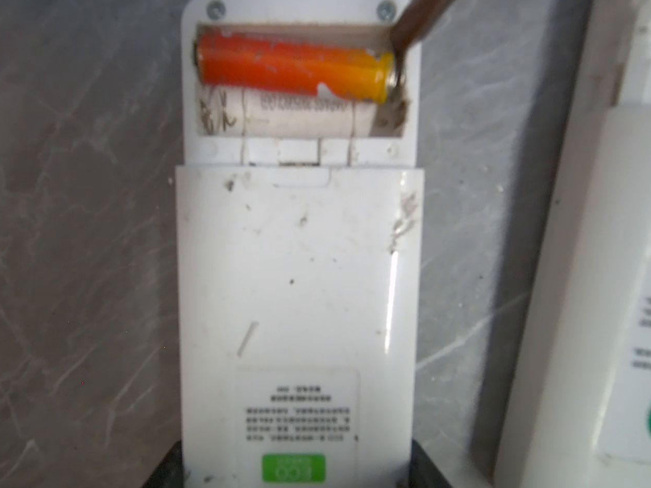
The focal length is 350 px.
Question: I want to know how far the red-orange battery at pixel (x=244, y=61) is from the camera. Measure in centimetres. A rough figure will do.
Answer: 7 centimetres.

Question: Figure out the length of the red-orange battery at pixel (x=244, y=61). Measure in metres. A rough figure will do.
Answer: 0.04 metres.

